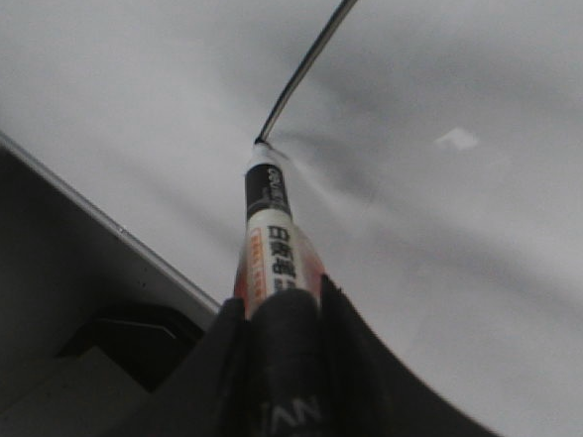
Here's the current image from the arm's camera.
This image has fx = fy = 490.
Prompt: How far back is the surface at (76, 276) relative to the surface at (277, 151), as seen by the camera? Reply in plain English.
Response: The surface at (76, 276) is more remote from the camera than the surface at (277, 151) by 87.1 centimeters.

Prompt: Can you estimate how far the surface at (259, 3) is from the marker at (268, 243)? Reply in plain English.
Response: In the real scene, the marker at (268, 243) and the surface at (259, 3) are separated by 7.9 centimeters, point to point.

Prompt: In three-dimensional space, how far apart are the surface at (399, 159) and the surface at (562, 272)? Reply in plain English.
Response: The Euclidean distance from the surface at (399, 159) to the surface at (562, 272) measures 6.1 centimeters.

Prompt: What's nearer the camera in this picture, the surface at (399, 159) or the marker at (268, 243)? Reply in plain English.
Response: Between the surface at (399, 159) and the marker at (268, 243), the one closer to the camera is the marker at (268, 243).

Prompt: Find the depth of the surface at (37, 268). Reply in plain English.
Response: The camera is separated from the surface at (37, 268) by 107.2 centimeters.

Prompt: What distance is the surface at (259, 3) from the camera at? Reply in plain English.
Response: The depth of the surface at (259, 3) is 15.7 centimeters.

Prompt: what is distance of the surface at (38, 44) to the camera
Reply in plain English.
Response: Looking through the camera, the surface at (38, 44) is about 25.1 centimeters away.

